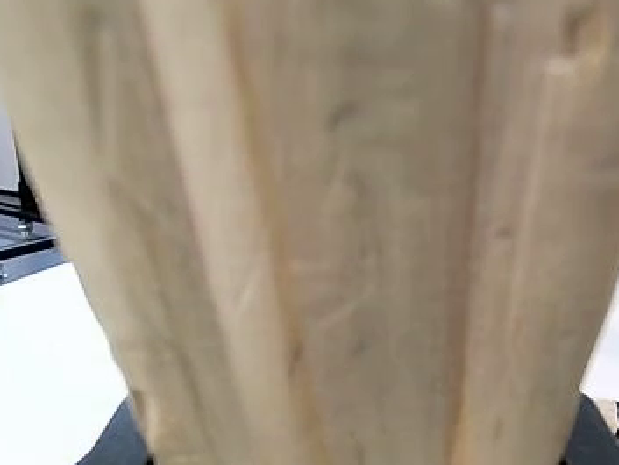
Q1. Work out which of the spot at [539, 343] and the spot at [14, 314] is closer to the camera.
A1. the spot at [539, 343]

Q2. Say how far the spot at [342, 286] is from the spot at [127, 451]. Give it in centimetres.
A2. roughly 4 centimeters

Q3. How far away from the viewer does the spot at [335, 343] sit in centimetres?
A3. roughly 5 centimeters

